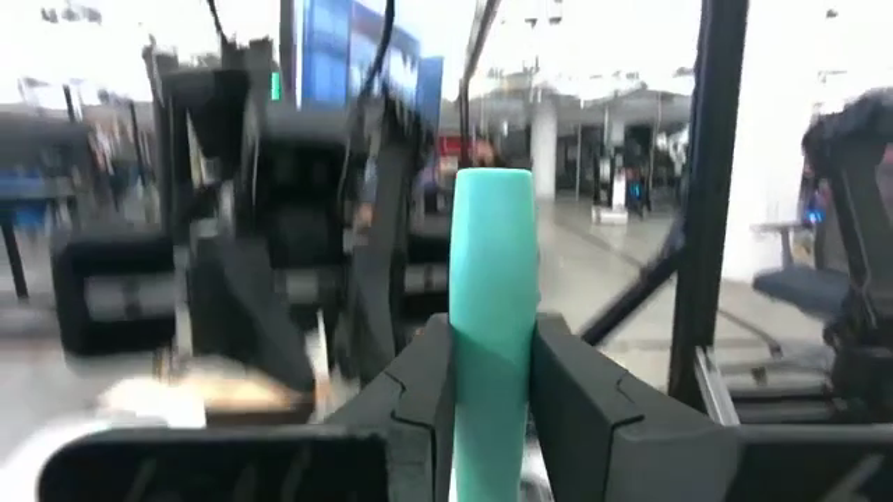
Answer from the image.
<question>Camera distance of the teal handle @ (x=490, y=265)?</question>
<answer>I'd say 9.3cm.</answer>
<question>how to center the jaws on the teal handle @ (x=490, y=265)? left or right, up or down, how much</question>
<answer>0.2cm to the left and 2.1cm up.</answer>
